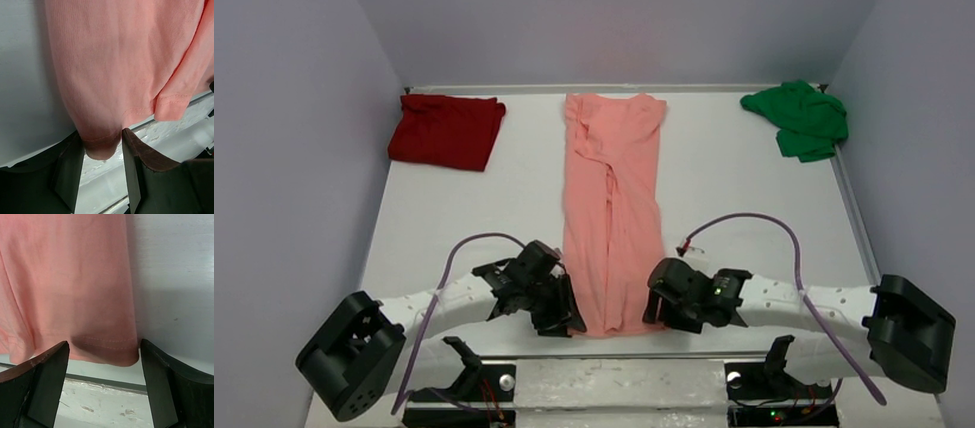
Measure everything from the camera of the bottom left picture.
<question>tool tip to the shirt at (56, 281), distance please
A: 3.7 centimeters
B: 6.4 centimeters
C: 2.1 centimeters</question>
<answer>B</answer>
